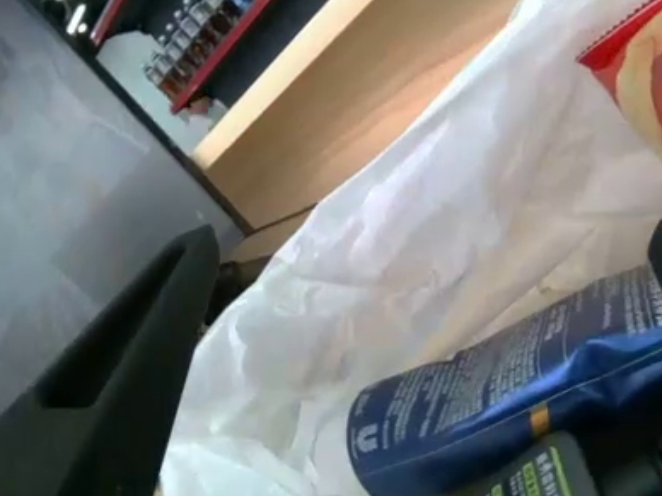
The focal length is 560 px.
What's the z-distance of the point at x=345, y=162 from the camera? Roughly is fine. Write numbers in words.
five hundred eighteen millimetres
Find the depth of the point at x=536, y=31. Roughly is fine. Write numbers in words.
one hundred eighty-three millimetres
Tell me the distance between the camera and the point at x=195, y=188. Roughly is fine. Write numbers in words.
four hundred fifty-four millimetres
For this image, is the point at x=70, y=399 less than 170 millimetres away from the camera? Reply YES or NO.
YES
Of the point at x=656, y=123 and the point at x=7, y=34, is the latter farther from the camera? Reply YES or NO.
YES
